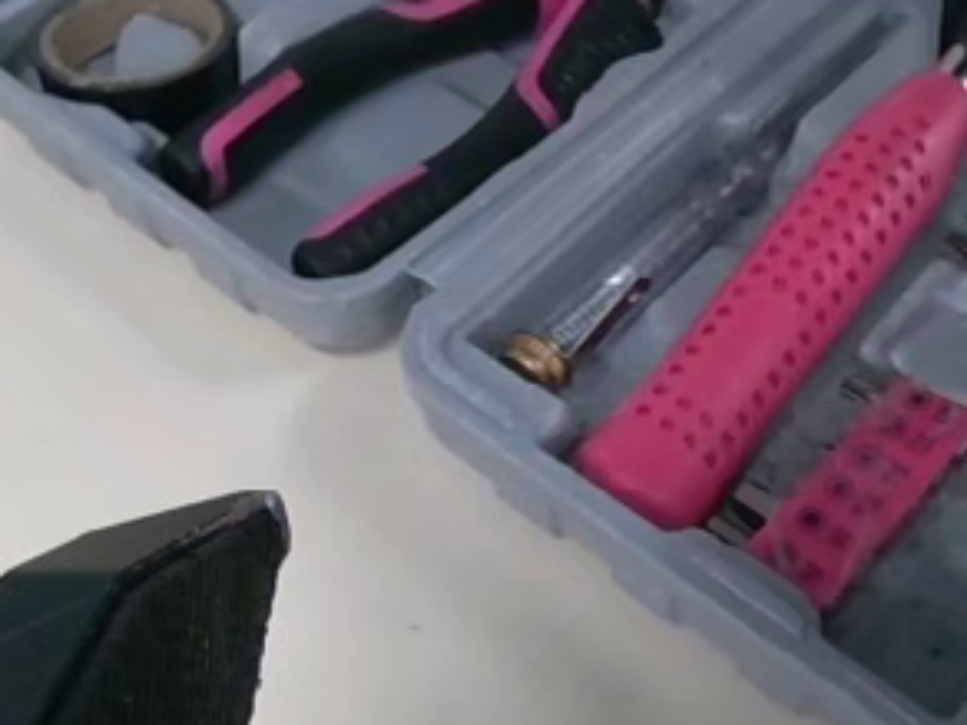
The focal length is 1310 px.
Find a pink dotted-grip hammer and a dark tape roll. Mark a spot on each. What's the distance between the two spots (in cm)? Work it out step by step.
Pink dotted-grip hammer: pixel (680, 438), depth ≈ 22.0 cm
Dark tape roll: pixel (74, 38), depth ≈ 28.0 cm
Difference across the image ≈ 15.4 cm
Depth difference = 28.0 - 22.0 = 6.0 cm
Straight-line distance = √(difference across the image² + depth difference²) = √(15.4² + 6.0²) = 16.5 cm
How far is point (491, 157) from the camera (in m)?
0.262
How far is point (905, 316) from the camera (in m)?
0.245
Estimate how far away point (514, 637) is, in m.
0.220
